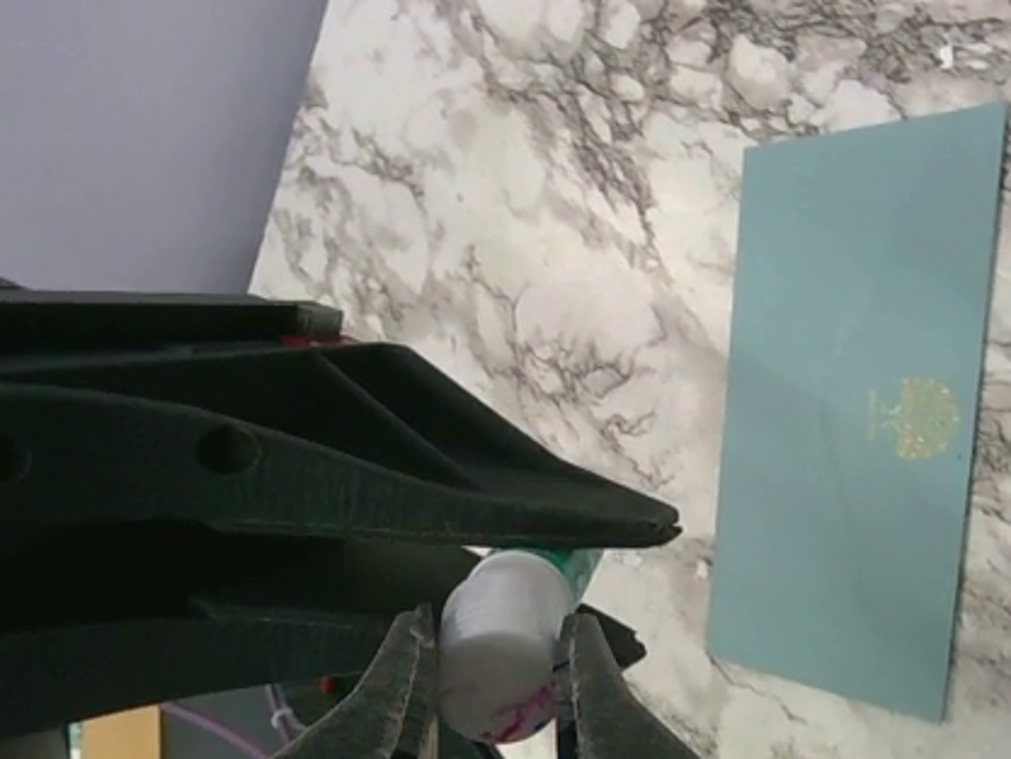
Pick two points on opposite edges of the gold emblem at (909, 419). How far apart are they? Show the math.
Actual size ≈ 3.2 cm
Endpoints: (871, 419), (958, 419)
Size in pixels = 958 − 871 = 87 px
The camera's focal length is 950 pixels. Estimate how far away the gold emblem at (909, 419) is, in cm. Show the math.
Distance = focal length × actual size / size in pixels = 950 × 3.2 / 87 = 34.9 cm
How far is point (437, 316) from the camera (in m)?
0.572
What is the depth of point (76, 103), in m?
0.654
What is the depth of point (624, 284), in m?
0.459
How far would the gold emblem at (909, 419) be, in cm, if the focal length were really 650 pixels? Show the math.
Distance = focal length × actual size / size in pixels = 650 × 3.2 / 87 = 23.9 cm
